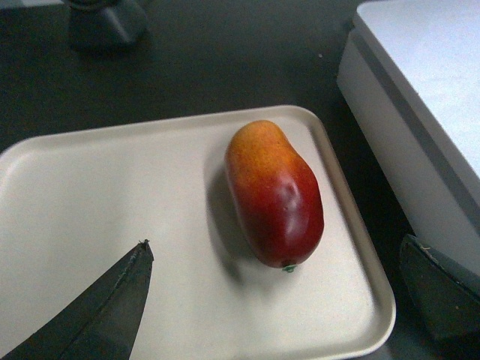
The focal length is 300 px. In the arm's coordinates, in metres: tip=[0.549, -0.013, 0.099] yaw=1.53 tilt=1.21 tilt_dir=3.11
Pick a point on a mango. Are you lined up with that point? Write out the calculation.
Mango: pixel (274, 193)
Spot straight below the gripper: (269, 334)
Gap right in the image ≈ 0.005 m
Gap up in the image ≈ 0.067 m
Image right, in the arm's axes = (cos(yaw), sin(yaw)) = (cos(1.53), sin(1.53)) = (0.041, 0.999)
Image up, in the arm's axes = (-sin(yaw), cos(yaw)) = (-0.999, 0.041)
Move = gap right × image right + gap up × image up = 0.005 × (0.041, 0.999) + 0.067 × (-0.999, 0.041) = (-0.067, 0.008) m
New position = tip + move = (0.549, -0.013) + (-0.067, 0.008) = (0.482, -0.005) m
Distance to move = √((-0.067)² + 0.008²) = 0.067 m
Lined up (within 0.02 m)? 0.067 ≥ 0.02, so no
